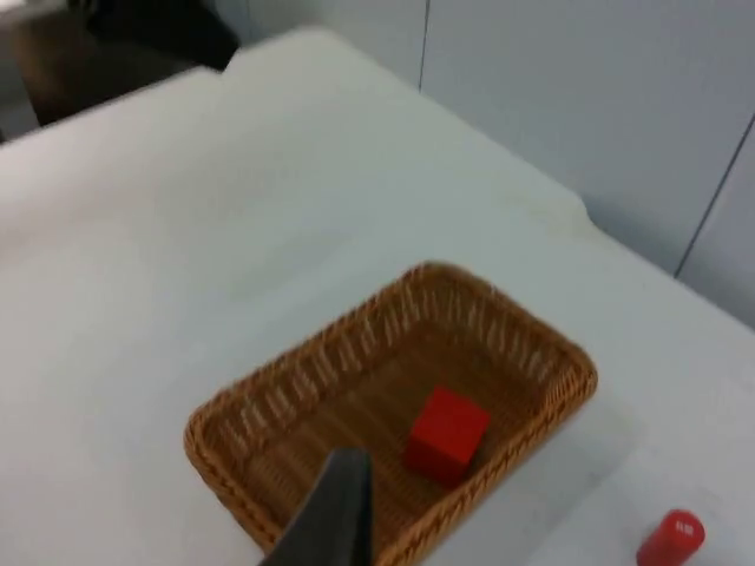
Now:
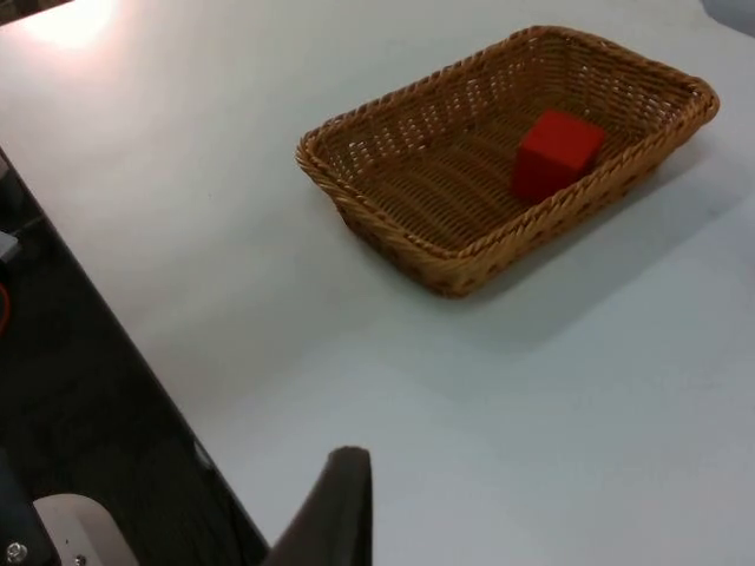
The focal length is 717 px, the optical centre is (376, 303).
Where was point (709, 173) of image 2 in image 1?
[590, 426]
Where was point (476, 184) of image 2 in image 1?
[370, 446]
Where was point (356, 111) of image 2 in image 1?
[250, 378]
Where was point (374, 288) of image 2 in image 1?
out of view
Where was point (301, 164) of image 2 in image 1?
[189, 456]
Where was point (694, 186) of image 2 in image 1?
[576, 443]
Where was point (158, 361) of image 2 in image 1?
out of view
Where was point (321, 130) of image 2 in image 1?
[212, 406]
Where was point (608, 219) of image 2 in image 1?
[497, 486]
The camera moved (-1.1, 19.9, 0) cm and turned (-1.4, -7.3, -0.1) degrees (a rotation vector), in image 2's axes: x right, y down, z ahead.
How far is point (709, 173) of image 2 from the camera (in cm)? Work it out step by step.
Same point in image 1: (590, 426)
Lens distortion: small
With the camera's turn undone = (590, 426) rotated by (1.4, 7.3, 0.1) degrees = (693, 414)
Disparity in y = 414 - 173 = 241 px
Pixels from centre = 414 - 303 = 111 px
Depth = (focal length * move down - pixels from centre * move ahead) / disparity = (717 * 19.9 - 111 * 0) / 241 = (14268.3 - 0) / 241 = 14268.3 / 241 = 59.2 cm
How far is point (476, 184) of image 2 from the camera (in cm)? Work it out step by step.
Same point in image 1: (370, 446)
Lens distortion: small
With the camera's turn undone = (370, 446) rotated by (1.4, 7.3, 0.1) degrees = (461, 429)
Disparity in y = 429 - 184 = 245 px
Pixels from centre = 429 - 303 = 126 px
Depth = (focal length * move down - pixels from centre * move ahead) / disparity = (717 * 19.9 - 126 * 0) / 245 = (14268.3 - 0) / 245 = 14268.3 / 245 = 58.2 cm
